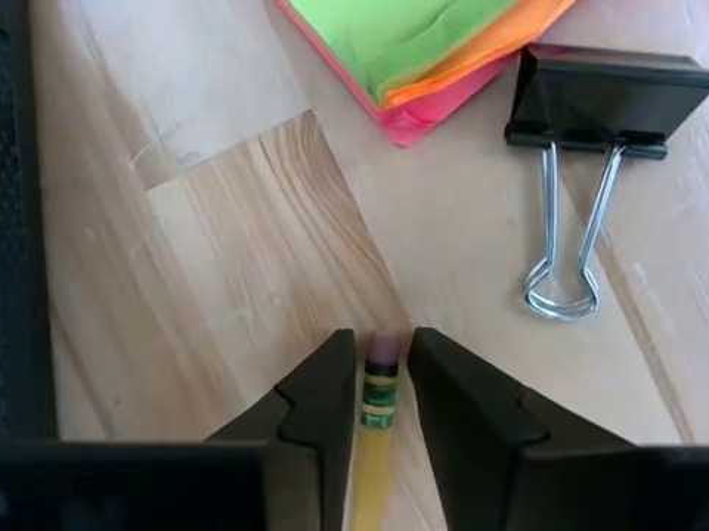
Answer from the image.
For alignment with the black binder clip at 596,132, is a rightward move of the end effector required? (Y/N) Y
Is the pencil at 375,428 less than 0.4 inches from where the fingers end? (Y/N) N
